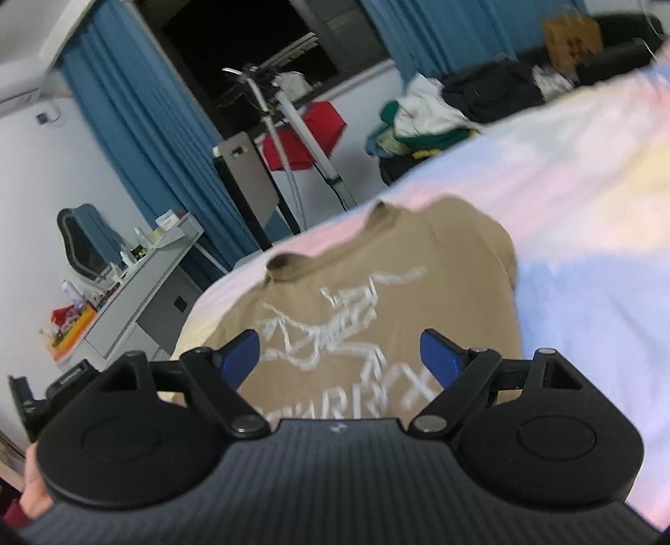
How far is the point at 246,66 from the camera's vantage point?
86.4cm

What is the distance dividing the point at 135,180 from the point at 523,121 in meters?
2.13

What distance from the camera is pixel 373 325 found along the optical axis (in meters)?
0.35

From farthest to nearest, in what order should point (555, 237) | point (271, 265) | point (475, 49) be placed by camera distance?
point (475, 49), point (271, 265), point (555, 237)

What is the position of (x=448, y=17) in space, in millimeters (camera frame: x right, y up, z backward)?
(529, 1198, -1109)

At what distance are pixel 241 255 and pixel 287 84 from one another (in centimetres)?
118.7

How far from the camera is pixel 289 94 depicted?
186.0cm

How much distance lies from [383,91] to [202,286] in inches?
67.06

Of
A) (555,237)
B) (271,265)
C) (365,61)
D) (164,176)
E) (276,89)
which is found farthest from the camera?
(164,176)

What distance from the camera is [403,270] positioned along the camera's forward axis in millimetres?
387

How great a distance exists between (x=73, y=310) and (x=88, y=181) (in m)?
0.93

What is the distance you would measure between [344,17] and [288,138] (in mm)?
850

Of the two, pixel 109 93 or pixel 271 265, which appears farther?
pixel 109 93

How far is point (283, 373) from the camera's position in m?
0.37

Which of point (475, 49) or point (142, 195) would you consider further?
point (142, 195)

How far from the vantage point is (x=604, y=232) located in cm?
25.7

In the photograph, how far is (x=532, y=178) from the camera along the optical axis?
15.20 inches

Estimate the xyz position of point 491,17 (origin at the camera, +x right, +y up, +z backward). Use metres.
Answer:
(0.761, 1.226, -1.062)

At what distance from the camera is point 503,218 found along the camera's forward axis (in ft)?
1.20

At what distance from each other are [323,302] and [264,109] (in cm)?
92.4

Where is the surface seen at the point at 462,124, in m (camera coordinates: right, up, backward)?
(0.440, 0.493, -0.983)

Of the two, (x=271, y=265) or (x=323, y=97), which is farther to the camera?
(x=323, y=97)

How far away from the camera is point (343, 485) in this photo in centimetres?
4.3
